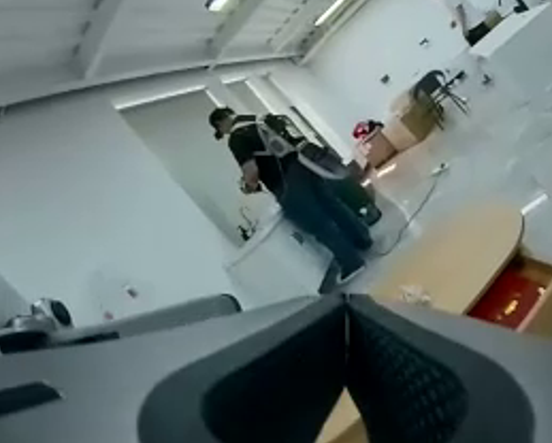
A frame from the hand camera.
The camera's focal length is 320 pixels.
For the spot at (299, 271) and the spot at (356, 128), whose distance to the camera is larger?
spot at (356, 128)
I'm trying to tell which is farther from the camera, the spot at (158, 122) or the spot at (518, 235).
spot at (158, 122)
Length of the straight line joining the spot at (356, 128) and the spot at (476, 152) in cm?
274
